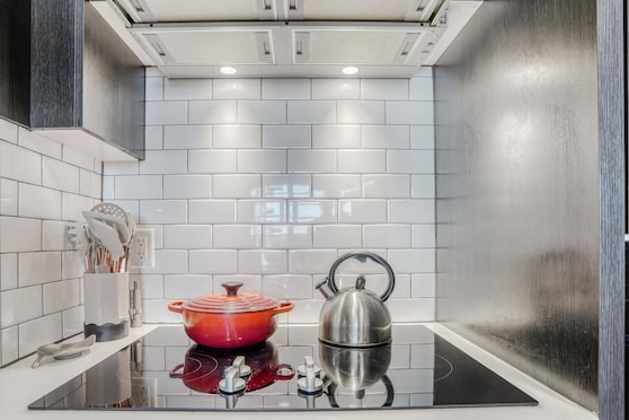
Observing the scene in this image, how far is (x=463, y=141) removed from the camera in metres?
1.27

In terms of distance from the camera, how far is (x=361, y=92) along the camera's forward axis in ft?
4.95

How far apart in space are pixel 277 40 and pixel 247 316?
735 millimetres

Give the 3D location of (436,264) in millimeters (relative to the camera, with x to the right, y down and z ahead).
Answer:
(414, 186, 1493)

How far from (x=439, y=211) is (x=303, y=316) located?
1.89 feet

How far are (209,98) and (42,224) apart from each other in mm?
652

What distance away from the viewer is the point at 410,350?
116 centimetres

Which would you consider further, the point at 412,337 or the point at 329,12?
the point at 412,337

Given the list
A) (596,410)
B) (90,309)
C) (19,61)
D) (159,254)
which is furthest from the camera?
(159,254)

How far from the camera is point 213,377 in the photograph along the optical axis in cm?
94

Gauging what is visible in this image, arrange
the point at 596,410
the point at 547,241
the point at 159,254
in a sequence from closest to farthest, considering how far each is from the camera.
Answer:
the point at 596,410 → the point at 547,241 → the point at 159,254

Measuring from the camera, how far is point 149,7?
1026mm

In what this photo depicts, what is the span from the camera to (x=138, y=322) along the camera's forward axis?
140cm

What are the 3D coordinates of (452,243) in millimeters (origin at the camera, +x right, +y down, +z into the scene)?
(421, 102, 1349)

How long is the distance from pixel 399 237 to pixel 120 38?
1056mm

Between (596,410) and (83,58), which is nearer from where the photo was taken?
(596,410)

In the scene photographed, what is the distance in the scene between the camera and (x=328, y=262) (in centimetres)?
148

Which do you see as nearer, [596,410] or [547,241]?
[596,410]

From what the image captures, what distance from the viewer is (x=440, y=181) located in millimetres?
1470

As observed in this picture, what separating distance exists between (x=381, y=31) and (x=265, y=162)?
564 millimetres

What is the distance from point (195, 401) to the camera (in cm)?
78

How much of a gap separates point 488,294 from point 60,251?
1152 mm

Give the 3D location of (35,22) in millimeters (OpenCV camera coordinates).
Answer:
(-657, -441, 1028)
